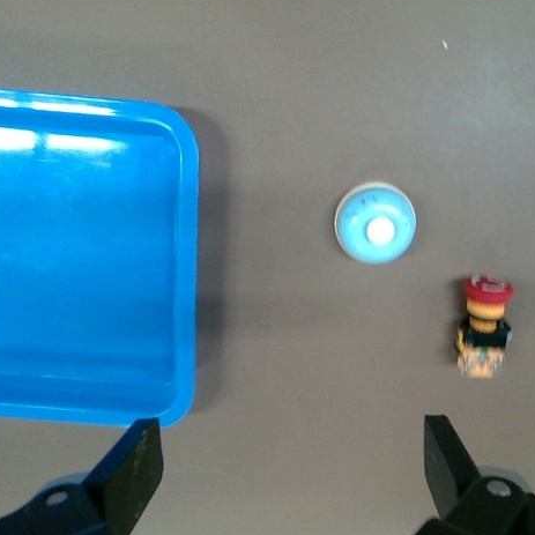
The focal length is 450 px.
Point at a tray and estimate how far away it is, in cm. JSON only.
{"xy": [53, 260], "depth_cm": 37.0}
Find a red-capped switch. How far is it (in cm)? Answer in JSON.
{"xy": [483, 325], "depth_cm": 35.7}
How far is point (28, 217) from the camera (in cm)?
36.2
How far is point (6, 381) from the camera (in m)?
0.39
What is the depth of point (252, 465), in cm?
41.8
